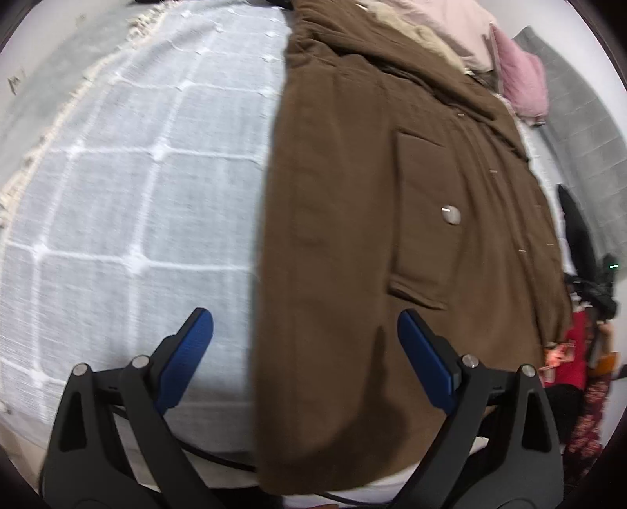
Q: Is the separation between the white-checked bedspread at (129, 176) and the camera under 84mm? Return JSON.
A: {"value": false}
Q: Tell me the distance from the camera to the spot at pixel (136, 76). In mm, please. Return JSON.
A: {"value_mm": 126}
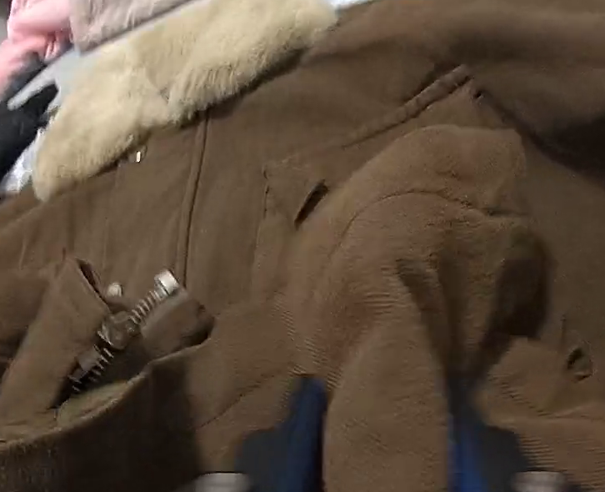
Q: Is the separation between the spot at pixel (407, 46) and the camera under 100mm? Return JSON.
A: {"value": false}
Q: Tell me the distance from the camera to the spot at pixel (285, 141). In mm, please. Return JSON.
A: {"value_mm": 258}
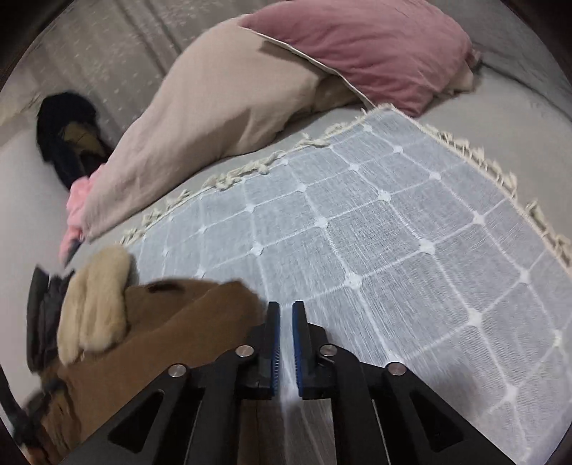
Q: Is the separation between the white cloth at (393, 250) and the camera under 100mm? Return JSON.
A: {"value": false}
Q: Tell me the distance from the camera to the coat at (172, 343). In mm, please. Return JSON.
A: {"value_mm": 130}
